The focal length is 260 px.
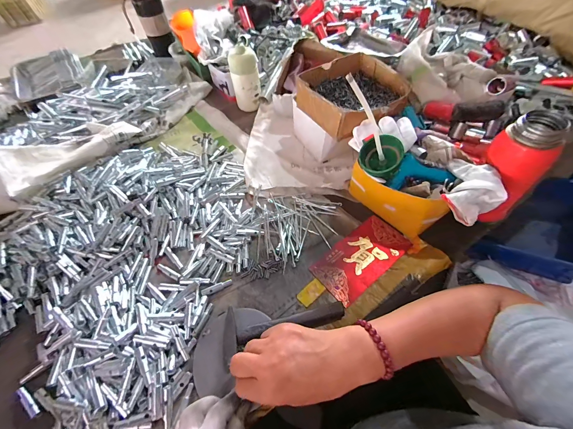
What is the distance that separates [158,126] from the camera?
646 millimetres

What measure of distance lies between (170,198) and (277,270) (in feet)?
0.871

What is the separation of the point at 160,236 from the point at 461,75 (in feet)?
2.224

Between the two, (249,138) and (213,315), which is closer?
(213,315)

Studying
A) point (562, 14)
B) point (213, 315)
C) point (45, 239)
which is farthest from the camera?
point (562, 14)

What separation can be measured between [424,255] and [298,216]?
0.740 feet

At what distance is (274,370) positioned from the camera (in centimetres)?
26.2

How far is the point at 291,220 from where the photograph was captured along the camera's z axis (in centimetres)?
48.4

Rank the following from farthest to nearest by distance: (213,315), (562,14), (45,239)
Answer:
(562,14) > (45,239) > (213,315)

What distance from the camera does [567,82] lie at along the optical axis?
0.635 metres

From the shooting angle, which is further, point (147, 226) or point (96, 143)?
point (96, 143)

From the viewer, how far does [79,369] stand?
13.69 inches

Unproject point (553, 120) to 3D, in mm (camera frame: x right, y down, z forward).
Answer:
(352, -124, 337)

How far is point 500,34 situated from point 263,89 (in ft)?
2.403

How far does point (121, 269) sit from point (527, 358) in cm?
55.5

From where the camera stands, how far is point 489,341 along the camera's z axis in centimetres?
27.9

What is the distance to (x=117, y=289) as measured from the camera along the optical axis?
1.391 ft

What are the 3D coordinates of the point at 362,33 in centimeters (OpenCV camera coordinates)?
(22.1, -53.0, 74.6)

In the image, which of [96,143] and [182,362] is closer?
[182,362]

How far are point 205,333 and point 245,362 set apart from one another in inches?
4.77

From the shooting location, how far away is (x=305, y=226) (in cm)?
48.0

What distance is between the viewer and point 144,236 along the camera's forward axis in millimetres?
476

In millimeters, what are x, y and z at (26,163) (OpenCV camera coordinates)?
(-501, -98, 493)
